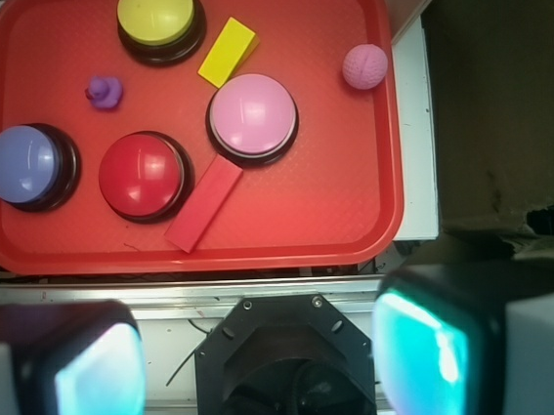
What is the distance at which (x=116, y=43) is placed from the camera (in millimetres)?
313

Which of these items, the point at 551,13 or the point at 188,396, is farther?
the point at 188,396

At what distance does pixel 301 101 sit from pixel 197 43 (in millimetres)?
119

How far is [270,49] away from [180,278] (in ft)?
0.810

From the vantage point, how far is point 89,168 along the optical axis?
1.000ft

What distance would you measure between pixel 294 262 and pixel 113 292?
17.5cm

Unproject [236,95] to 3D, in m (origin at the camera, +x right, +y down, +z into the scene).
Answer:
(-0.035, -0.100, 0.284)

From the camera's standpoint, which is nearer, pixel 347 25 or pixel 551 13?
pixel 551 13

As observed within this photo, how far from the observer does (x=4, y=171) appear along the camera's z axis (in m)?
0.268

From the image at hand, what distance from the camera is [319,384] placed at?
22.1cm

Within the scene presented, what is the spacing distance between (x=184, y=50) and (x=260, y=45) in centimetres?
7.7

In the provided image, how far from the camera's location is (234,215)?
12.26 inches

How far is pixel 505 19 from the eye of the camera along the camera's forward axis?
28.0 cm

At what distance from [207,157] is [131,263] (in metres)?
0.124

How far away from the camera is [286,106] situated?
0.287m

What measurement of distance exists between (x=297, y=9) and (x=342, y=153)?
0.161 m

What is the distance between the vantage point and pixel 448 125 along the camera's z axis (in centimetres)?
34.9

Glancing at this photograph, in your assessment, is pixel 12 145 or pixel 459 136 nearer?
pixel 12 145

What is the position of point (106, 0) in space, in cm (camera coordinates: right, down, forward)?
(-18.0, -21.9, 31.3)

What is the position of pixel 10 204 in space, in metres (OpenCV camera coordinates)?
(-0.267, -0.003, 0.295)

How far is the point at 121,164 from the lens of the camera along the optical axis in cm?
27.8
